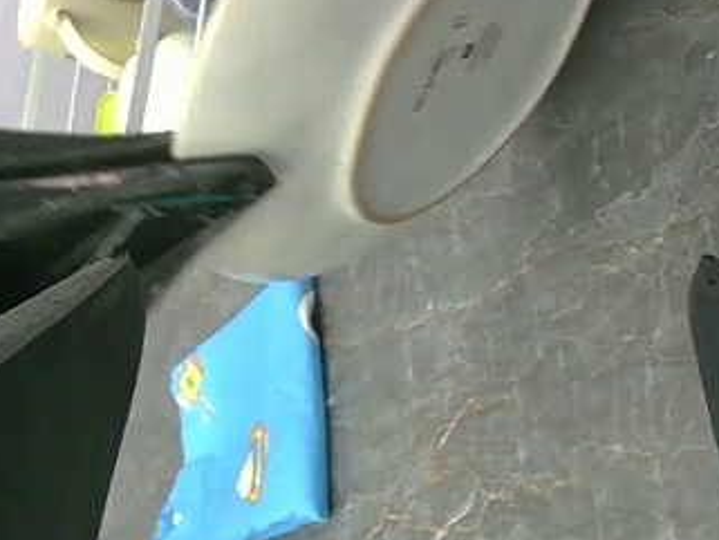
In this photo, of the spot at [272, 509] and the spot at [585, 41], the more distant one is the spot at [272, 509].
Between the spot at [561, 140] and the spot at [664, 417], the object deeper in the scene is the spot at [561, 140].
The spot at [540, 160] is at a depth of 0.410 m.
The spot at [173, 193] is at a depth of 0.257 m.
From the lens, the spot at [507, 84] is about 0.328 m away.
